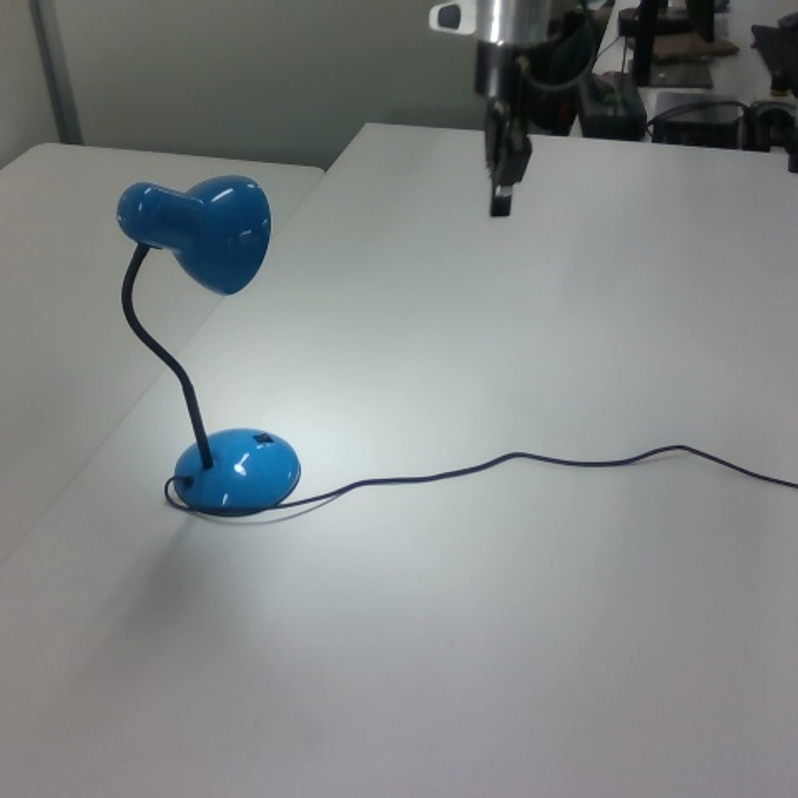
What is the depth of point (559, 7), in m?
0.964
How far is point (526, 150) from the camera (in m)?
0.999
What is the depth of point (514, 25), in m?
0.958
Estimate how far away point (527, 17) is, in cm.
95.3
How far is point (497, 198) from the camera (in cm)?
107.3
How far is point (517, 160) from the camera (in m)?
1.011
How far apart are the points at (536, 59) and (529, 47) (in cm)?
1.3
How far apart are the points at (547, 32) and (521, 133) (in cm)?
9.8
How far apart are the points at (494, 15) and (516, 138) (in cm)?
11.8
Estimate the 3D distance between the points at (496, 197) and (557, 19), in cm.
18.9
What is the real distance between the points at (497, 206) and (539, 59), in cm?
15.9
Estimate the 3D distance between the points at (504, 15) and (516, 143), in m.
0.120
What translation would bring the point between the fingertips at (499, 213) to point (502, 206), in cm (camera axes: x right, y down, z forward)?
0.0, -0.4, -1.7
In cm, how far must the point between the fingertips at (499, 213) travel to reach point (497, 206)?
2.0
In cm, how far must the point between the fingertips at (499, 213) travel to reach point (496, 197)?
2.4
